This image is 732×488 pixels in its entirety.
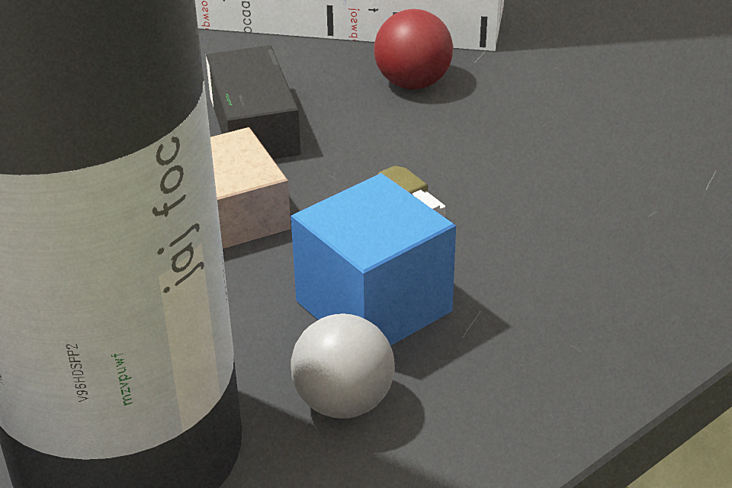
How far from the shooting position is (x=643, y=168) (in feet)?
1.96

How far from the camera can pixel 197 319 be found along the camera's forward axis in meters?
0.39

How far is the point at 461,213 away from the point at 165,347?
0.22 meters

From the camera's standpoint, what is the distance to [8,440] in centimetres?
41.3

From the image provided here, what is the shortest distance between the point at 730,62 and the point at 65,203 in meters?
0.46

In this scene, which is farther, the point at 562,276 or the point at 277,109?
the point at 277,109

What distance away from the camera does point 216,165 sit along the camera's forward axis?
0.55 metres

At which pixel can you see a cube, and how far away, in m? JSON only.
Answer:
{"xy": [375, 258], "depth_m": 0.469}

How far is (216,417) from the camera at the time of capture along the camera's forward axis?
1.389 feet

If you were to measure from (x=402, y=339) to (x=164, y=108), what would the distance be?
0.20m

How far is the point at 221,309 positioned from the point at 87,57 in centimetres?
12.1

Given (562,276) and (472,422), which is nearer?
(472,422)

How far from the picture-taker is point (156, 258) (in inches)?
14.25

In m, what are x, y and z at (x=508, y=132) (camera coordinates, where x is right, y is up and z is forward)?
(0.074, 0.058, 0.625)

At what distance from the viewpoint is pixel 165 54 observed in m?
0.33

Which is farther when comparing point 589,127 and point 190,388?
point 589,127

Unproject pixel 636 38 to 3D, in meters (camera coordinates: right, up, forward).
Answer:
(0.157, 0.120, 0.702)

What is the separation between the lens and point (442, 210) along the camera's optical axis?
1.832 feet
